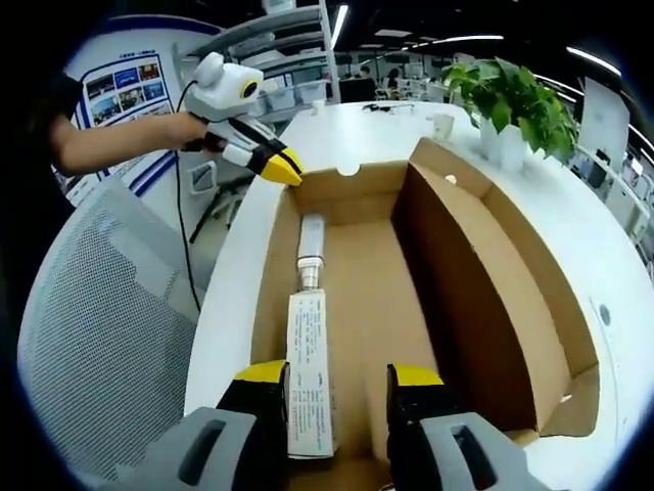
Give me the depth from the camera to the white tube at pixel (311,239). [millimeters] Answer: About 250 millimeters from the camera.
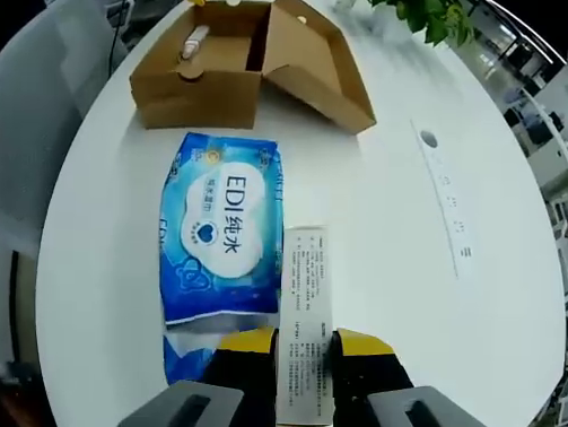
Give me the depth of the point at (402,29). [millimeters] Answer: About 479 millimeters from the camera.
